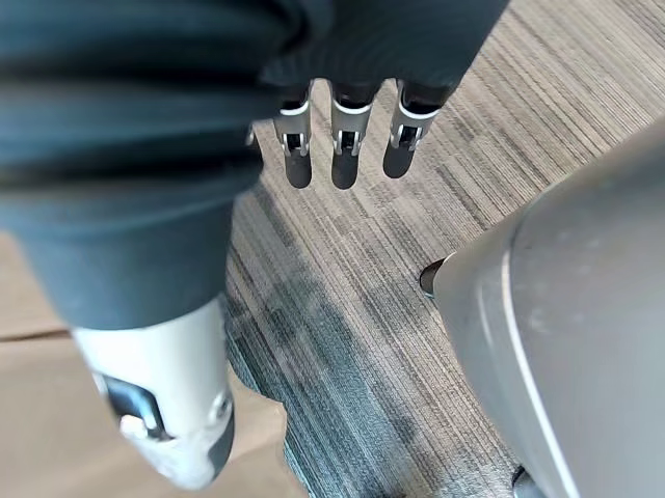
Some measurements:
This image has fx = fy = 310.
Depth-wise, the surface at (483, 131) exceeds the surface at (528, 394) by 16.8 in.
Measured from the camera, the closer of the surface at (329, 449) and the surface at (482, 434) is the surface at (482, 434).
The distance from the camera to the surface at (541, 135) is 20.0 in.
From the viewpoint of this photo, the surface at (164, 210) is 1.7 in away.
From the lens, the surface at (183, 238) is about 2.0 in away.
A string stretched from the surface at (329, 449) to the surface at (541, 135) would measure 25.6 in.
